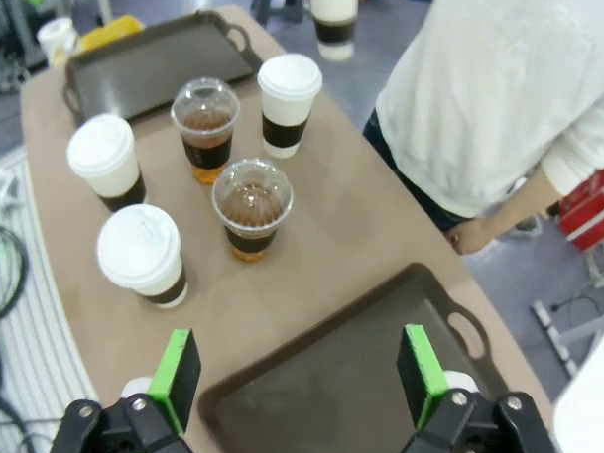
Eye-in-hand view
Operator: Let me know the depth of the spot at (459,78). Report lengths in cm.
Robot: It's 49.1cm away.
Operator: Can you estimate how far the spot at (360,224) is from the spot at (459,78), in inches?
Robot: Around 11.2in, point to point.
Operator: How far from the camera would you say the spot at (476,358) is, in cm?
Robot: About 48.9cm.
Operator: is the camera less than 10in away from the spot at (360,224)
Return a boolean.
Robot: false
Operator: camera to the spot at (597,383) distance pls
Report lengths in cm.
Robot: Close to 51.0cm.
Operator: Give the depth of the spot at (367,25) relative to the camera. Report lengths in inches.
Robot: The depth is 94.7in.
